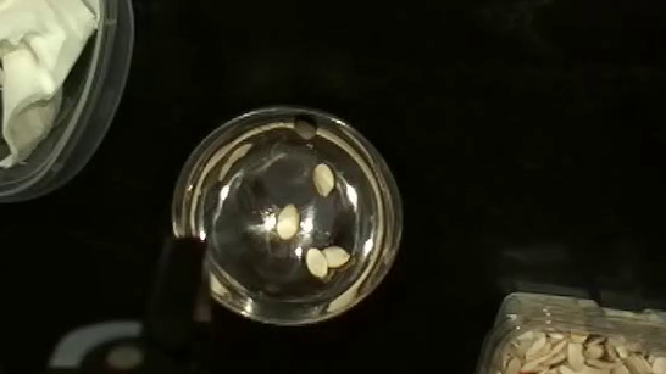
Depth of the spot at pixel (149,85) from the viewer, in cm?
Around 50.4cm

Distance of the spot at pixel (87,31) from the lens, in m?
Around 0.452m

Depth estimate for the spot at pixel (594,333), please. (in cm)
Around 52.7cm

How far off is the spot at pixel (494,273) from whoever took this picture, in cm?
Around 54.7cm

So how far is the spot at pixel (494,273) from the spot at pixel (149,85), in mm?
Around 234mm

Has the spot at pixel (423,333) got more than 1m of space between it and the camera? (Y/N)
N

